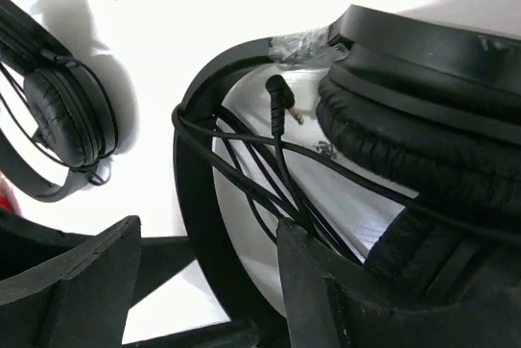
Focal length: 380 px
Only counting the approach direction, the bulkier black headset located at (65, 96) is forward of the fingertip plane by 0.098 m.
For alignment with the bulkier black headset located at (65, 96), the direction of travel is left.
